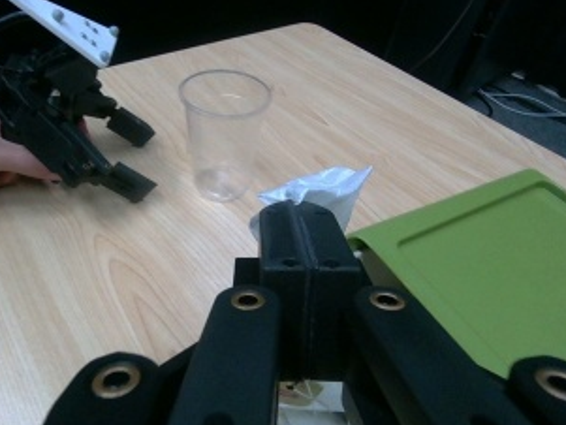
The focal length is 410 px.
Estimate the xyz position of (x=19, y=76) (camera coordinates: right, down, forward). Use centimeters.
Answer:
(-18.2, -9.5, 27.0)

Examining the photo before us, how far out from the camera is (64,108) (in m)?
0.29

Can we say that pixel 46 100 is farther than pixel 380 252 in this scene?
Yes

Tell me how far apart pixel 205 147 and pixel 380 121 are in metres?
0.25

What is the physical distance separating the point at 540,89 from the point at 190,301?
2.22 metres

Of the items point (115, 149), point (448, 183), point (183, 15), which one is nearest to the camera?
point (115, 149)

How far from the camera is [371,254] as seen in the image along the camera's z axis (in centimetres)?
18.4

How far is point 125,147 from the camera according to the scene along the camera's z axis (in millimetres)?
392

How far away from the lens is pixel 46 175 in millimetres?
297

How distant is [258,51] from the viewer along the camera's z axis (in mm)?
583

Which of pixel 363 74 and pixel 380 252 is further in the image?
pixel 363 74

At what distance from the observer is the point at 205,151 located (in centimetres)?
31.5

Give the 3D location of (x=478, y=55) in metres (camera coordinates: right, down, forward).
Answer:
(0.700, -0.565, 1.528)

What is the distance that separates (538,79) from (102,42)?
220.8 cm

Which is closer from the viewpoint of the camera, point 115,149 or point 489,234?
point 489,234

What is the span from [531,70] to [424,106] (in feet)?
6.05

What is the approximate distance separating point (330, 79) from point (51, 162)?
0.38m

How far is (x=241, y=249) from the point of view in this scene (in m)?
0.32

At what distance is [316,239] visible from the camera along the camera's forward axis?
0.307ft

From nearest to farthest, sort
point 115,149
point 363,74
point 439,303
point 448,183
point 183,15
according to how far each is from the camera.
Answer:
point 439,303 → point 115,149 → point 448,183 → point 363,74 → point 183,15

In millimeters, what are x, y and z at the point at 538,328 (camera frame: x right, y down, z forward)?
(94, 43, 157)

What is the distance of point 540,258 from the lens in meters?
0.18

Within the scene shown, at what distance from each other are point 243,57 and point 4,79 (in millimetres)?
351
